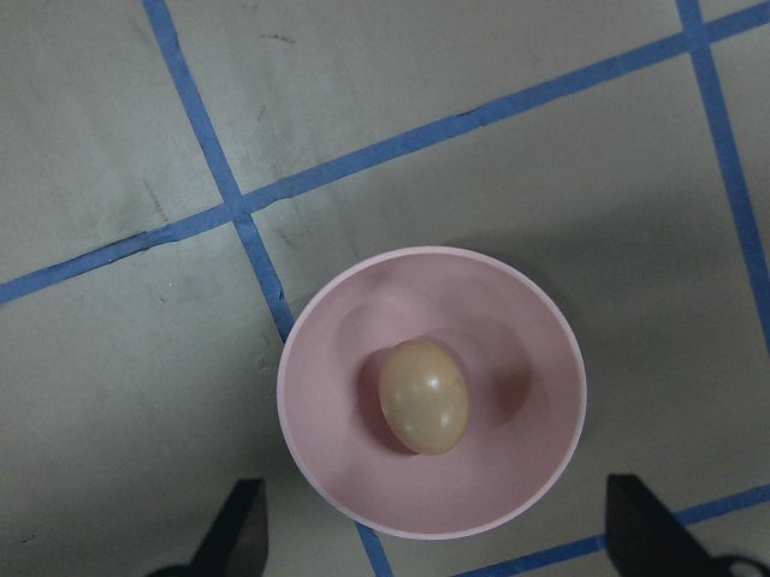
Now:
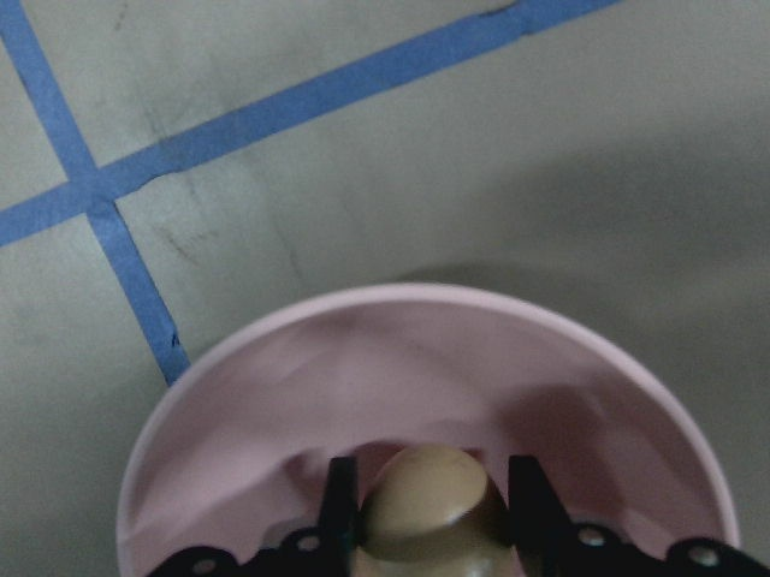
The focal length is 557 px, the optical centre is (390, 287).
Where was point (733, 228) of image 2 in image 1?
[594, 227]
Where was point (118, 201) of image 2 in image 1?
[253, 214]
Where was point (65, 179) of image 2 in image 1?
[222, 201]
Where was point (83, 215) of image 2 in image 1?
[231, 222]
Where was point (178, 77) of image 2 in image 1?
[292, 146]
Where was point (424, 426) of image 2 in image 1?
[428, 342]
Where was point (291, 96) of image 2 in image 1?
[355, 156]
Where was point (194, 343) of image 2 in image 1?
[293, 297]
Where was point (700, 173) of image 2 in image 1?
[575, 197]
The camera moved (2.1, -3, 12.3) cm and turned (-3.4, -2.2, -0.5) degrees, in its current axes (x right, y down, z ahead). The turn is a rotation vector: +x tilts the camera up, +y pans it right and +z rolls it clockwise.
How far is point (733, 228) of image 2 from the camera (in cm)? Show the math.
Match in image 1: (594, 227)
Lens distortion: small
Corrected for the turn = (594, 227) rotated by (3.4, 2.2, 0.5) degrees = (621, 194)
Disparity in x = 621 − 733 = -112 px
Pixels from centre = 621 − 390 = 231 px
Depth = (focal length × move right − pixels from centre × move ahead) / disparity = (557 × 2.1 − 231 × 12.3) / (-112) = (1169.7 − 2841.3) / (-112) = -1671.6 / (-112) = 14.9 cm
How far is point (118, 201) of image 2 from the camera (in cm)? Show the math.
Match in image 1: (253, 214)
Lens distortion: small
Corrected for the turn = (253, 214) rotated by (3.4, 2.2, 0.5) degrees = (275, 180)
Disparity in x = 275 − 118 = 157 px
Pixels from centre = 275 − 390 = -115 px
Depth = (focal length × move right − pixels from centre × move ahead) / disparity = (557 × 2.1 − (-115) × 12.3) / 157 = (1169.7 − (-1414.5)) / 157 = 2584.2 / 157 = 16.5 cm
